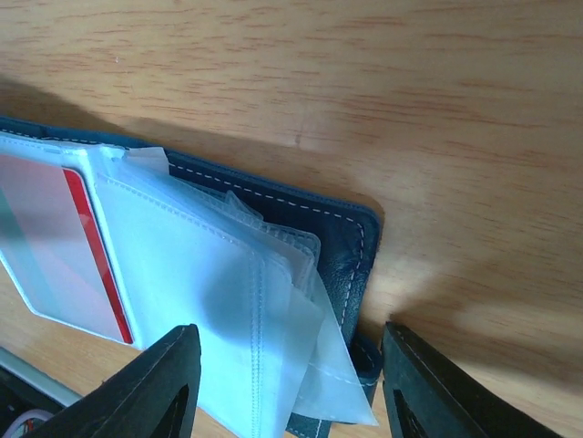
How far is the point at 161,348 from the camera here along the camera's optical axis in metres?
0.08

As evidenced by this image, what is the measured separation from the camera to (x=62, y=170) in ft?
0.33

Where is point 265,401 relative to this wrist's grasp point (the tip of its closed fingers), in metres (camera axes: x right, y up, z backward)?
(-0.007, -0.020, -0.008)

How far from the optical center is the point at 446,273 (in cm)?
7.7

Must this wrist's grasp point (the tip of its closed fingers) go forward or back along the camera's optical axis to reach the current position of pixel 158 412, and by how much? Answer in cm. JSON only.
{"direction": "back", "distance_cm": 2.3}

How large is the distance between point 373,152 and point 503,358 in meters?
0.06

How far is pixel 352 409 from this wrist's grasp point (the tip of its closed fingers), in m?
0.03

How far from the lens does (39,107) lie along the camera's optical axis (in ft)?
0.38

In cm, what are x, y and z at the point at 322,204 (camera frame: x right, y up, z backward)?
(0.7, 0.3, -7.9)

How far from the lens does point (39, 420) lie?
1.111 feet

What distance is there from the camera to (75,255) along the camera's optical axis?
0.404 ft

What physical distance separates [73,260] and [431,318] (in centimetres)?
11.8

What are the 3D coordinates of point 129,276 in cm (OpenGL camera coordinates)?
(-5.1, -1.9, -11.4)

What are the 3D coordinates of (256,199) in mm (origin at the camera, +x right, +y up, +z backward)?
(-8, 4, -85)

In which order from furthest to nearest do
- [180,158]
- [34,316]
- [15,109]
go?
1. [34,316]
2. [15,109]
3. [180,158]

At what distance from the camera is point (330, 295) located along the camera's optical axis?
0.09 meters

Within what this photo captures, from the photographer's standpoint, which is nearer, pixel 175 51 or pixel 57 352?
pixel 175 51

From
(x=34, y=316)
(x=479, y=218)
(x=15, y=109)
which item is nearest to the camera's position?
(x=479, y=218)

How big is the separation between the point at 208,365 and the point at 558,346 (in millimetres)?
93

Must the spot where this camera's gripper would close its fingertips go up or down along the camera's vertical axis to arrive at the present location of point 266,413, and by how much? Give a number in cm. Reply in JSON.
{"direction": "down", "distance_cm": 2.5}

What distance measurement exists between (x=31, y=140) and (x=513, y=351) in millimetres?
134

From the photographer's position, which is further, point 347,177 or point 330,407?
point 330,407

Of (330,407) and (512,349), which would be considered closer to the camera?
(512,349)

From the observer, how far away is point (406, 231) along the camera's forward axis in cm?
7.7

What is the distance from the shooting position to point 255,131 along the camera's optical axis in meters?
0.08

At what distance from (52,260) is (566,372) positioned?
15.8 cm

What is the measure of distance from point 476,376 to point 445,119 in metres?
0.07
